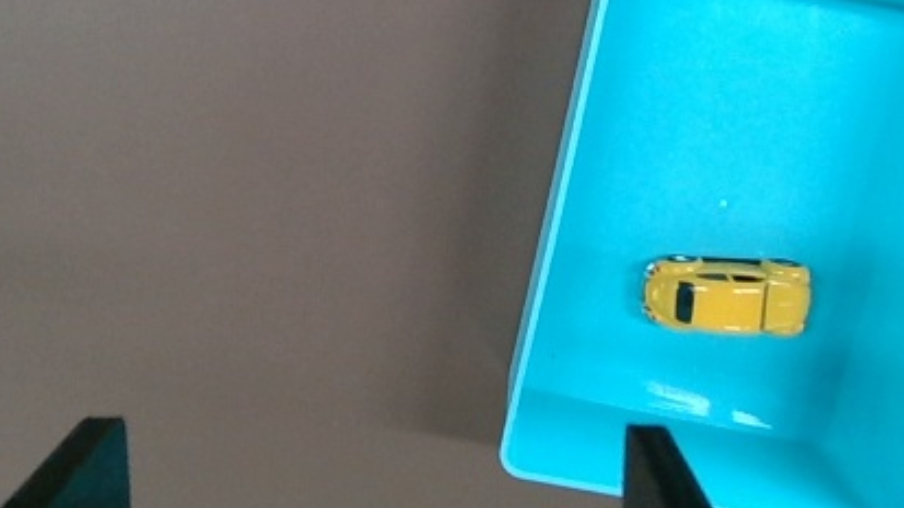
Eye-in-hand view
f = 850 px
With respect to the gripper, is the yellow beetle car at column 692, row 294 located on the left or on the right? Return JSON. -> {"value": "right"}
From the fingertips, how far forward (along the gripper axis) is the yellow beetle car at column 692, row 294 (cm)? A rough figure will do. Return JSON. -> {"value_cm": 35}
